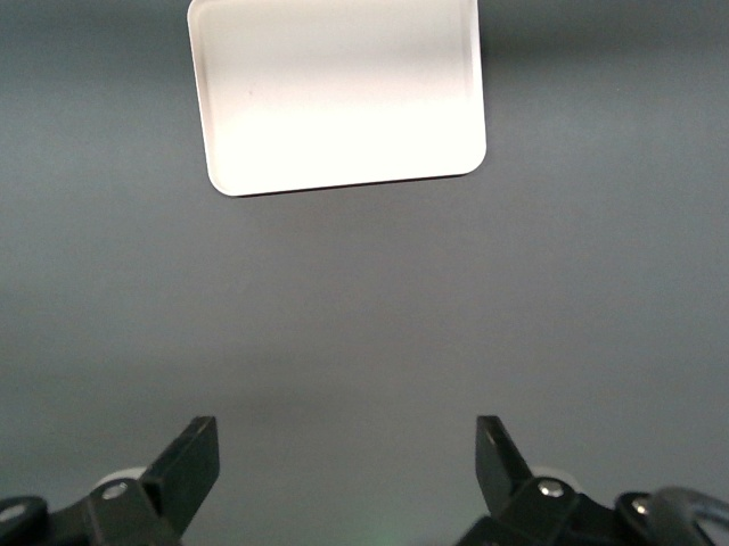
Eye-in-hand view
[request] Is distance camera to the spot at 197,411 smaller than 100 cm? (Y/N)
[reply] Y
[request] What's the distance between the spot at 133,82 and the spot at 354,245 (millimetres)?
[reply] about 370 mm
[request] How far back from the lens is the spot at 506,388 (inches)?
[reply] about 25.4 in
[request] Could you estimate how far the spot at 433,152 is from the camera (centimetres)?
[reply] about 59.6 cm
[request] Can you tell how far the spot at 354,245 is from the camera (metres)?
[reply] about 0.616 m
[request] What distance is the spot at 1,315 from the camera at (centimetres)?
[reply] about 63.6 cm
